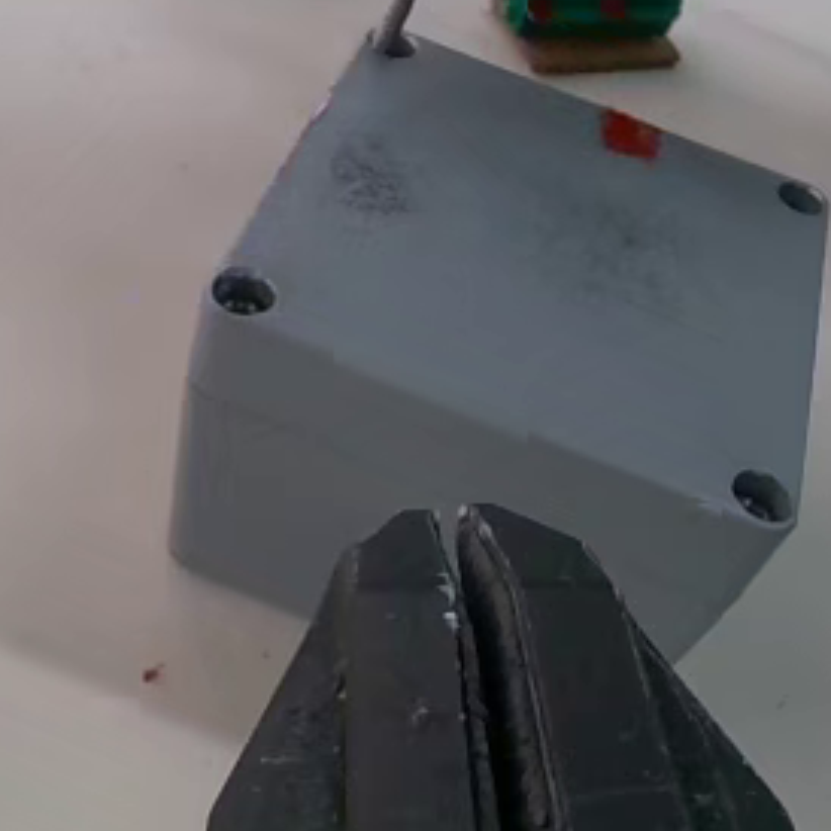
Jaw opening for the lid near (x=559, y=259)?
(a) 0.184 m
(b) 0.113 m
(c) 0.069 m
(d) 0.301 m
c
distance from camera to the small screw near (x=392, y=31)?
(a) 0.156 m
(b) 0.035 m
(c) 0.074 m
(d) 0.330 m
a
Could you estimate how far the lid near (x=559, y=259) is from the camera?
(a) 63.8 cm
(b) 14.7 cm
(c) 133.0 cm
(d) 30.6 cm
b
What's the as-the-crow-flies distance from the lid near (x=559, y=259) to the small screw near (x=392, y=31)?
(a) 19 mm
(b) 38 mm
b
